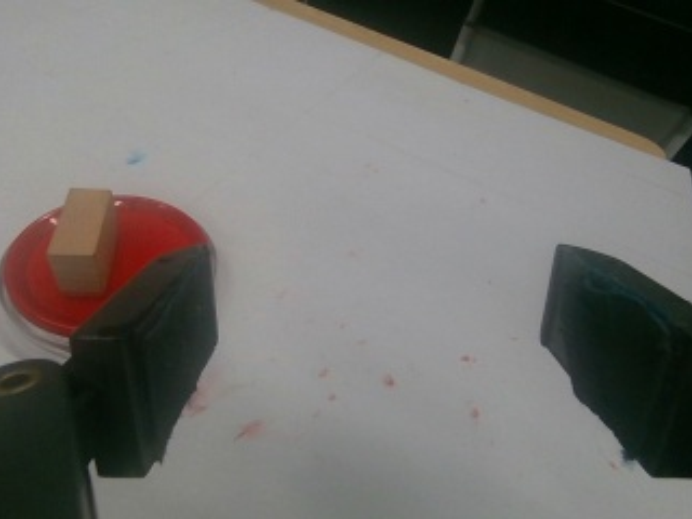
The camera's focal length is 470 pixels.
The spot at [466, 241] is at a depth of 26.6 centimetres.
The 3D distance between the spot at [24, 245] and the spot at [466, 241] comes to 21.1 centimetres.
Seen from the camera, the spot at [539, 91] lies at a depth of 155.1 centimetres.
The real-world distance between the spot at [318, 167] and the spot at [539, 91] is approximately 151.0 centimetres.
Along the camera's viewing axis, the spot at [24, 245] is 18.1 centimetres out.
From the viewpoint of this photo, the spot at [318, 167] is 28.5 centimetres away.
